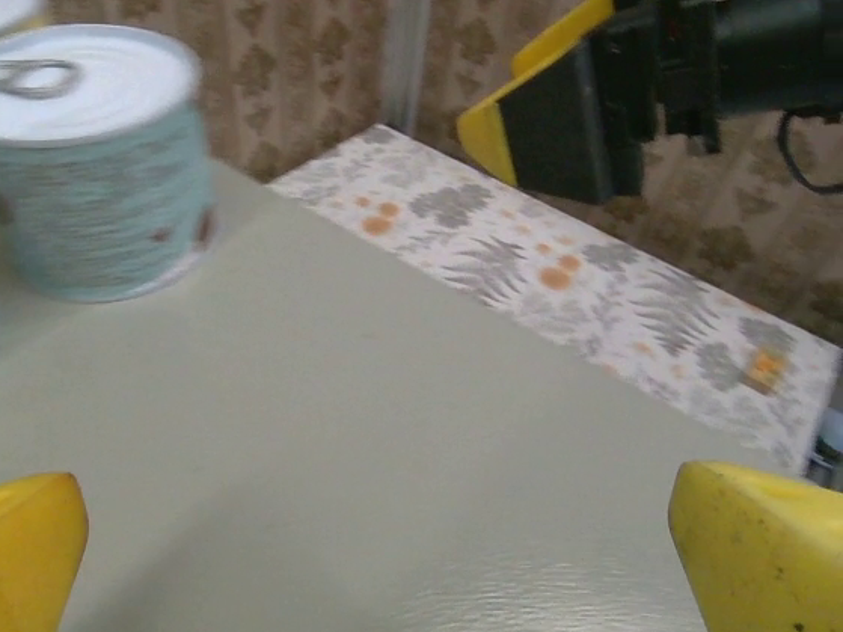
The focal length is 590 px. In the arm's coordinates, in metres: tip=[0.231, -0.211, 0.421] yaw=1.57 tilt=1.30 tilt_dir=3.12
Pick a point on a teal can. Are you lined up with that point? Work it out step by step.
Teal can: at (89, 169)
Going straight down, the gripper lands at: (363, 622)
Error right in the picture ≈ -0.078 m
Error up in the picture ≈ 0.095 m
Picture right, in the arm's axes = (cos(yaw), sin(yaw)) = (cos(1.57), sin(1.57)) = (0.001, 1.000)
Picture up, in the arm's axes = (-sin(yaw), cos(yaw)) = (-1.000, 0.001)
Move = error right * picture right + error up * picture up = -0.078 * (0.001, 1.000) + 0.095 * (-1.000, 0.001) = (-0.095, -0.078) m
Goal = tip + move = (0.231, -0.211) + (-0.095, -0.078) = (0.136, -0.289) m
Distance to move = sqrt((-0.095)^2 + (-0.078)^2) = 0.123 m
Lined up (within 0.02 m)? 0.123 >= 0.02, so no
